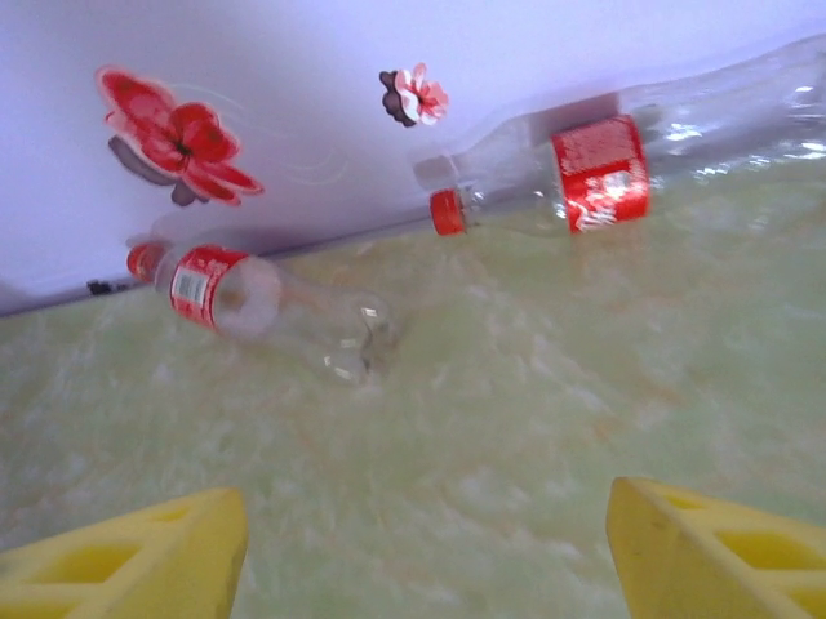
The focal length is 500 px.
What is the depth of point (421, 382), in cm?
32.4
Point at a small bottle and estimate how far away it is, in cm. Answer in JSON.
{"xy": [260, 303], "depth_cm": 35.5}
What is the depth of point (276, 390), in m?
0.358
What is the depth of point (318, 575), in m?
0.296
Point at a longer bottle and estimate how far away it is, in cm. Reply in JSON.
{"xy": [607, 169], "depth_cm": 27.4}
